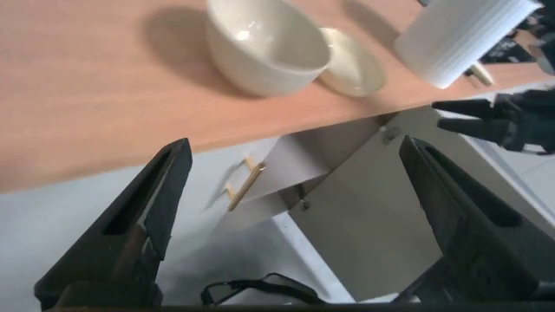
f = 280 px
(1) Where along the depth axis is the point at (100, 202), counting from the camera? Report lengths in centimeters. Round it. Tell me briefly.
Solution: The point at (100, 202) appears at a camera distance of 32 centimeters.
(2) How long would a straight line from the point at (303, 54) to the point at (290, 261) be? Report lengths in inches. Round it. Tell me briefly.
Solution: Taking depth into account, the point at (303, 54) and the point at (290, 261) are 37 inches apart.
